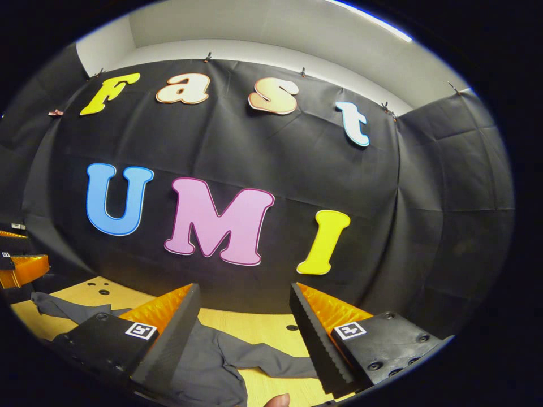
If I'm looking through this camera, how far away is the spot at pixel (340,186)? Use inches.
About 28.1 in.

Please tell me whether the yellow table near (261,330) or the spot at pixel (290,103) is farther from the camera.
The spot at pixel (290,103) is the farther one.

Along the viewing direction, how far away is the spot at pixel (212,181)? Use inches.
Approximately 24.2 in.

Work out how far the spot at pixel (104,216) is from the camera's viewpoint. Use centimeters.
It's about 47.7 cm away.

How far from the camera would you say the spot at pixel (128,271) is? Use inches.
Depth: 21.7 in.

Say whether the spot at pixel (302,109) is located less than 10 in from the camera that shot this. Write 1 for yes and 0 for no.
0

